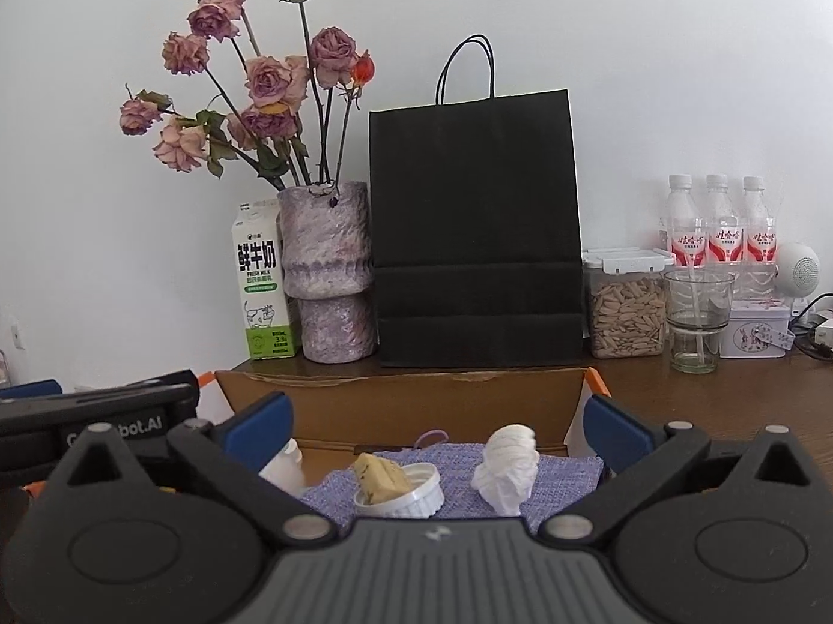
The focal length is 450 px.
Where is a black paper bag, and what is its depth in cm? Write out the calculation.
Location: (477, 259)
Edge pixels: (372, 220), (577, 210)
Span in pixels = sqrt((577 - 372)^2 + (220 - 210)^2) = 205 px
Real span: about 25.0 cm
Distance = focal length * real span / span in pixels = 450 * 25.0 / 205 = 54.9 cm
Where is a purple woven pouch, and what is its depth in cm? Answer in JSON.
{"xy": [564, 481], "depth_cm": 20.3}
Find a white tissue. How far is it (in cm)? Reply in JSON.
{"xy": [504, 478], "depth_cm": 18.2}
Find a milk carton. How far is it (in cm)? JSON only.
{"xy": [270, 316], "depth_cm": 62.5}
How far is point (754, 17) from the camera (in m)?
0.48
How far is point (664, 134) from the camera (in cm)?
55.6
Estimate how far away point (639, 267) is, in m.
0.49
